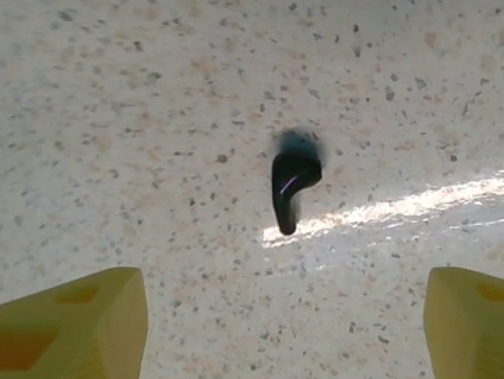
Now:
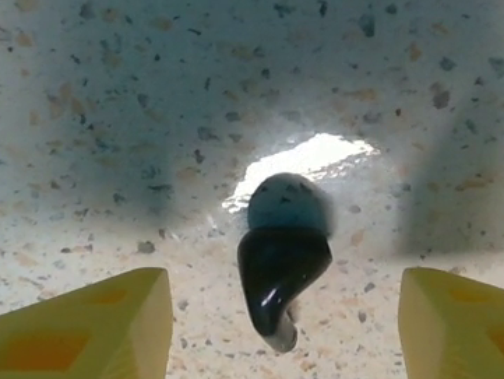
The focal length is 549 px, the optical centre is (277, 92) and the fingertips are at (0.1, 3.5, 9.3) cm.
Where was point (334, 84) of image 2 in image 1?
[337, 79]
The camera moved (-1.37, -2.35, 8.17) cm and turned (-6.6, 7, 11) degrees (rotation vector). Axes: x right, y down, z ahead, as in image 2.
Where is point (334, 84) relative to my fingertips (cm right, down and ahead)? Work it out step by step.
Same point in image 1: (337, 79)
Lens distortion: small
Corrected for the turn = (337, 79) rotated by (6.6, -7, -11) degrees = (261, 11)
Disparity in x = 261 - 334 = -73 px
Pixels from centre = 261 - 277 = -16 px
Depth = (focal length * move right - pixels from centre * move ahead) / disparity = (549 * (-1.37) - (-16) * 8.17) / (-73) = (-752.13 - (-130.72)) / (-73) = -621.41 / (-73) = 8.5 cm
Right of the camera = (x - centre x) * depth / focal length = (334 - 277) * 8.5 / 549 = 0.9 cm
Down from the camera = (y - centre y) * depth / focal length = (84 - 92) * 8.5 / 549 = -0.1 cm
Offset = (right, down, depth) - fingertips = (0.9, -0.1, 8.5) - (0.1, 3.5, 9.3) = (0.8, -3.6, -0.8) cm
Would closing now pinch that exact spot? no
